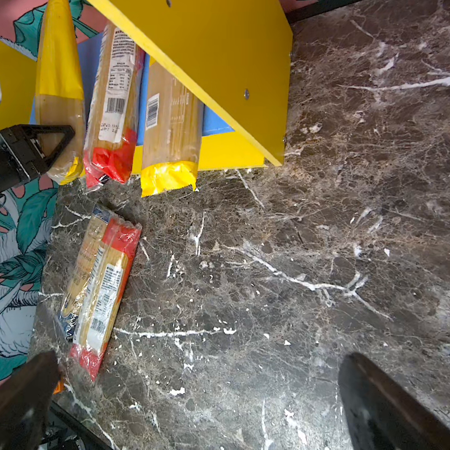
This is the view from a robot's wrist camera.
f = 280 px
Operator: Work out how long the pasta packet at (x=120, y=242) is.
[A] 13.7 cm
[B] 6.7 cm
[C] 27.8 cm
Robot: [C]
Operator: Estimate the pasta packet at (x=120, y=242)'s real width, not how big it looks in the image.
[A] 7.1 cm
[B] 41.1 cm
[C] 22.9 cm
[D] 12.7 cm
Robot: [A]
